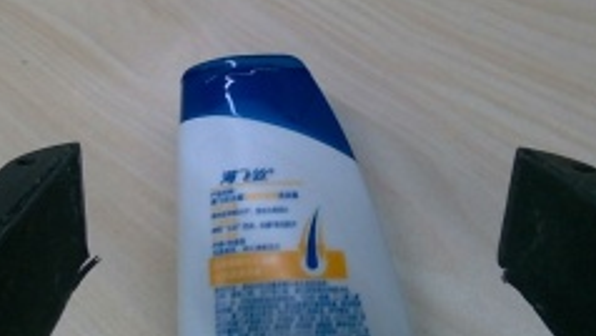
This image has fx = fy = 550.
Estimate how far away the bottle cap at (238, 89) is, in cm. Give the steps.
Actual size ≈ 4.6 cm
Endpoints: (184, 78), (328, 108)
Size in the image = √((328 − 184)² + (108 − 78)²) = 147 px
Distance = focal length × actual size / size in the image = 550 × 4.6 / 147 = 17.2 cm
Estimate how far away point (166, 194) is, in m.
0.186
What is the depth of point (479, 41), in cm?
20.7
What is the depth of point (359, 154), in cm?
18.9
